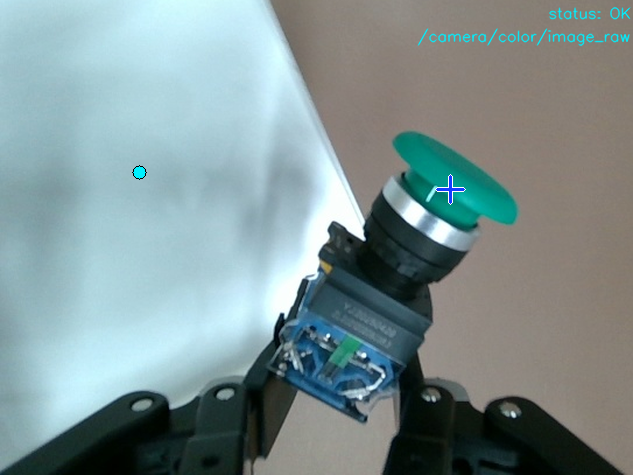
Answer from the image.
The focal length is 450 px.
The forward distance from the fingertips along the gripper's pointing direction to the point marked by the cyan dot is 15 cm.
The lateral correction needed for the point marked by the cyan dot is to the left.
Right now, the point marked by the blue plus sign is 9 cm from the gripper tips.
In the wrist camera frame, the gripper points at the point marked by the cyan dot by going up.
